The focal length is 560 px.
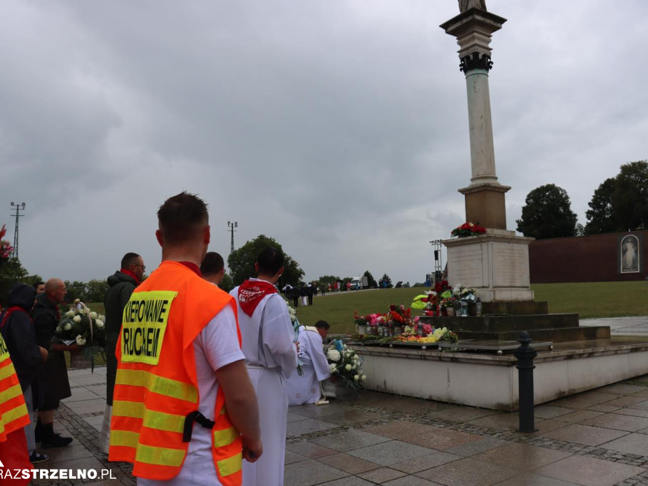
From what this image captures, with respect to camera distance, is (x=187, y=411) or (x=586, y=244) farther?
(x=586, y=244)

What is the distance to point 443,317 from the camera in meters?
11.2

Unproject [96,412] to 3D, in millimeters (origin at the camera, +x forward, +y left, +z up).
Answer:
(8139, 3297, -2456)

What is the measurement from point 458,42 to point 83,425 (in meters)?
11.3

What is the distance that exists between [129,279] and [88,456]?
6.26ft

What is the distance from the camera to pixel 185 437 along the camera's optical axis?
6.89 ft

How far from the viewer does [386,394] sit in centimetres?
890

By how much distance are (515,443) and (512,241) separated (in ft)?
21.7

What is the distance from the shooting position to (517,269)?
1178 cm

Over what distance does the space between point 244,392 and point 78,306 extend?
5.24 meters

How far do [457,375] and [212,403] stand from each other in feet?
20.5

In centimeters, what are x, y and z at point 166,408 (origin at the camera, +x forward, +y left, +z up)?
(212, 59, -63)

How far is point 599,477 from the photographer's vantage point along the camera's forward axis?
4672 mm

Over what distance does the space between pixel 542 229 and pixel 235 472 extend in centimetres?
7752

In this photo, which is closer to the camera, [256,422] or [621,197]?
[256,422]

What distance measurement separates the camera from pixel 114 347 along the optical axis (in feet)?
19.7

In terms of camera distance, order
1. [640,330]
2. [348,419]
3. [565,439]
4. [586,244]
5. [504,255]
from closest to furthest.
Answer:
[565,439] → [348,419] → [504,255] → [640,330] → [586,244]

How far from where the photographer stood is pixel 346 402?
27.7 ft

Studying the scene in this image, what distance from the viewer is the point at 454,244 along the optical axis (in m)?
12.1

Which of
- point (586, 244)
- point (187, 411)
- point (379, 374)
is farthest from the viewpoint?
point (586, 244)

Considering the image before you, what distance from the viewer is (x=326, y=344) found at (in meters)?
9.67

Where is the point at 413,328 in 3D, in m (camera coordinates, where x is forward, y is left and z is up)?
(9.82, -1.58, -1.50)
